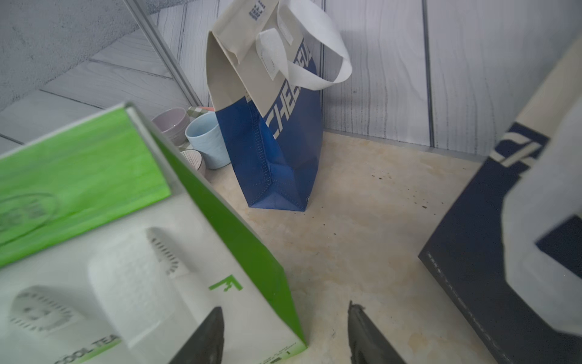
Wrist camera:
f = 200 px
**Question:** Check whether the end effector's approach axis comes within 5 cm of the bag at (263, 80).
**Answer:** no

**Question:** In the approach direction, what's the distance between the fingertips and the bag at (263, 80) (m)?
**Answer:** 0.182 m

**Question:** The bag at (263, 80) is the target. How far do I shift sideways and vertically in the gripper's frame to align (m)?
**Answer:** left: 0.027 m, then up: 0.091 m

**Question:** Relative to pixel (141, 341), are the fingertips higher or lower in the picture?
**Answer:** higher

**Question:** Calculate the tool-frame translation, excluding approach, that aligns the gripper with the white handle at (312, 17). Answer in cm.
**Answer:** right: 2.6 cm, then up: 15.3 cm

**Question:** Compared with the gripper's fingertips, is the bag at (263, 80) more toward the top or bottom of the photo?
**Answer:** top

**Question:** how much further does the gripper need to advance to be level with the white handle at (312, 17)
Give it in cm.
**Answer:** 23.4 cm

